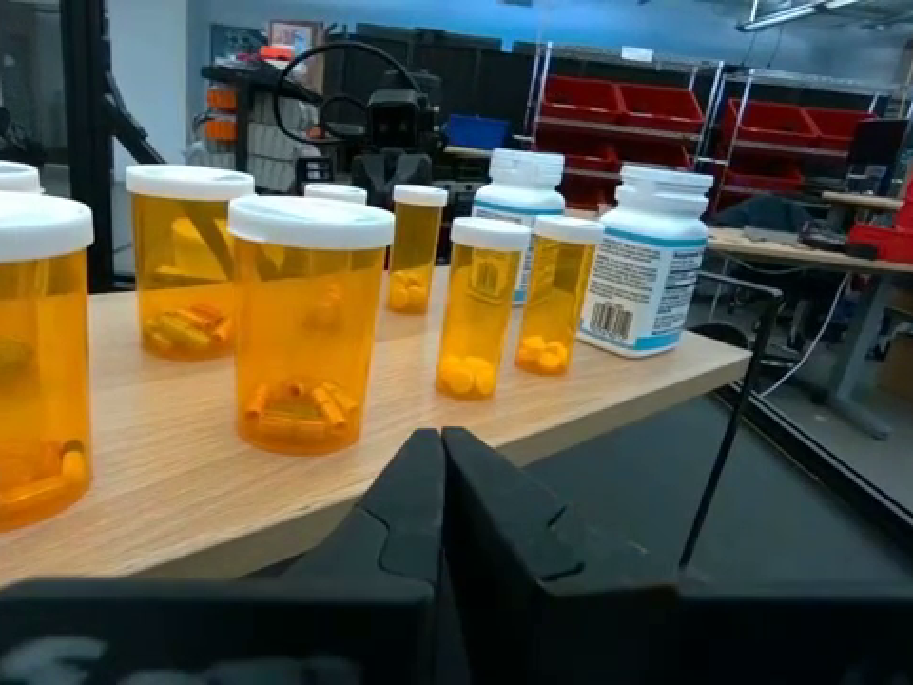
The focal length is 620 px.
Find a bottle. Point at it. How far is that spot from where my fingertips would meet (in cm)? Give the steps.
Where the fingertips would meet: pixel (437, 449), depth: about 10.9 cm
Bottle: pixel (655, 231), depth: about 26.4 cm
Forward = object depth - fingertip depth = 26.4 - 10.9 = 15.5 cm
Right of the fingertips: about 10.9 cm
Down from the fingertips: about -6.8 cm
Straight-line distance = sqrt(forward^2 + right^2 + down^2) = sqrt(15.5^2 + 10.9^2 + (-6.8)^2) = 20.1 cm
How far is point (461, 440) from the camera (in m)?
0.098
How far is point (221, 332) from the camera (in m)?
0.232
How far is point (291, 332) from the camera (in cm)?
16.0
